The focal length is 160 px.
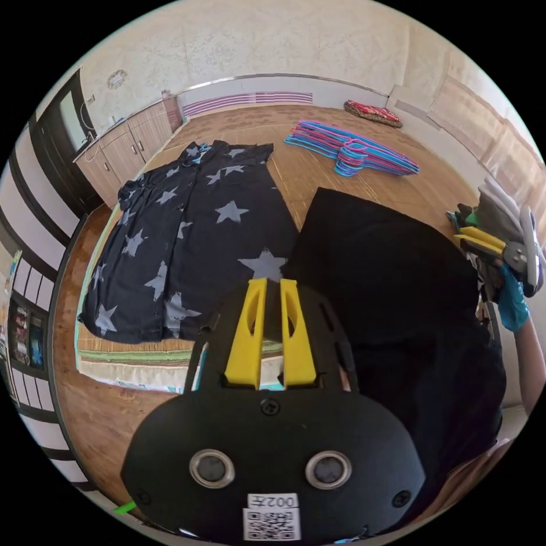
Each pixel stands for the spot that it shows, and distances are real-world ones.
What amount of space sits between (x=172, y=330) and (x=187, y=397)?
0.23 m

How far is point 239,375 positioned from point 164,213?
47.6 cm

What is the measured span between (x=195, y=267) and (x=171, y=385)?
0.22 metres

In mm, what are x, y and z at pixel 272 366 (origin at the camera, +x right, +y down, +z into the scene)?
(-2, 136, 216)

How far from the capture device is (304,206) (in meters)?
0.36

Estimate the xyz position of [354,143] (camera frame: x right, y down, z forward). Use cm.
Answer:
(24.6, -40.2, 37.7)

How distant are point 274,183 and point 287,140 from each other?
1.235ft

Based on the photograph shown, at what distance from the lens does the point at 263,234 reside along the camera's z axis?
1.061 ft

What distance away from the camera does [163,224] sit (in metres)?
0.36

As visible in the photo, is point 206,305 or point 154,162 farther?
point 154,162

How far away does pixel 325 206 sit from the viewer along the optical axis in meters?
0.34

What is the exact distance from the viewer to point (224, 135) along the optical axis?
69.9 centimetres

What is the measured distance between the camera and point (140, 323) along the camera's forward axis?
23.6 centimetres

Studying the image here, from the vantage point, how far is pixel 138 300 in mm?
261

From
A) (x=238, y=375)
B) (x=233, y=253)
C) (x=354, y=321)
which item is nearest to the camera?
(x=238, y=375)

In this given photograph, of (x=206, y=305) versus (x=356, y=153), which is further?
(x=356, y=153)

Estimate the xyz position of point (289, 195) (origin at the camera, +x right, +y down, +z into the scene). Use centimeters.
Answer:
(4.0, -19.4, 38.4)

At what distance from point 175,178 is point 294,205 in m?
0.46

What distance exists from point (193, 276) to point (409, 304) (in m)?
0.38

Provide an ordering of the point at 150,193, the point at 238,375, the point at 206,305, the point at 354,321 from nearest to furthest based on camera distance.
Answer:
the point at 238,375, the point at 354,321, the point at 206,305, the point at 150,193

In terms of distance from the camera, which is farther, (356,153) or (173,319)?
(356,153)

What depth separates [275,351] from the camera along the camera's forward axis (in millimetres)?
226

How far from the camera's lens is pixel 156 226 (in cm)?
36.1
